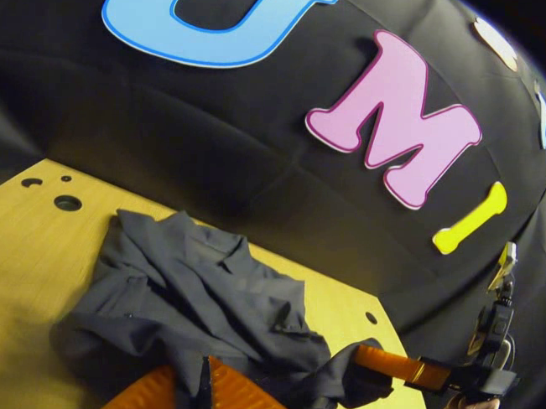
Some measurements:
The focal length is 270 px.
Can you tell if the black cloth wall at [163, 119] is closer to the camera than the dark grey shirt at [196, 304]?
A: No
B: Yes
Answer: A
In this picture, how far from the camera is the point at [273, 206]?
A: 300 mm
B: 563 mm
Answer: B
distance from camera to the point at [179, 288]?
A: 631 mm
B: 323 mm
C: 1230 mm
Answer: B
